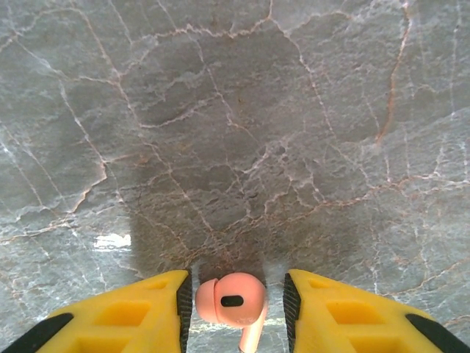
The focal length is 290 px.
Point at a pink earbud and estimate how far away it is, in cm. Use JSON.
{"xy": [232, 301], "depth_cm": 8.6}
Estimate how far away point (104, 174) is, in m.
0.080
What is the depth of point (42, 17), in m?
0.066
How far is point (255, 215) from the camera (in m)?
0.086
